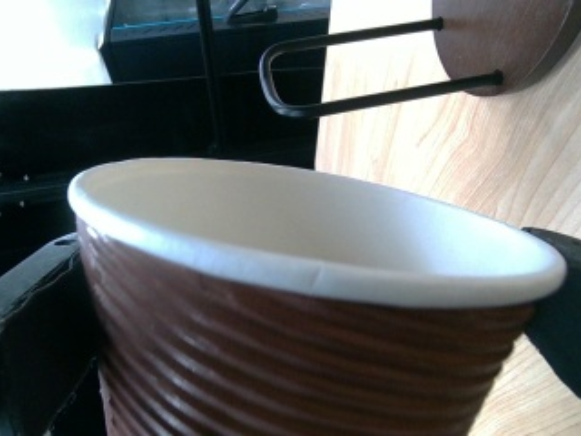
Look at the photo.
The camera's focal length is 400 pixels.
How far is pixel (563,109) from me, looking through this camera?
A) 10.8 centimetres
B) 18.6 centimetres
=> B)
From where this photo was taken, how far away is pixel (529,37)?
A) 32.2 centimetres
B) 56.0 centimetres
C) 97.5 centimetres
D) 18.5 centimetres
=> D)
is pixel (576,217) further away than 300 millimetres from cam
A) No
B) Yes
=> A)
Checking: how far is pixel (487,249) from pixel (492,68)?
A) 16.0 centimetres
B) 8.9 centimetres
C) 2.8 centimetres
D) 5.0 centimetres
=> A)
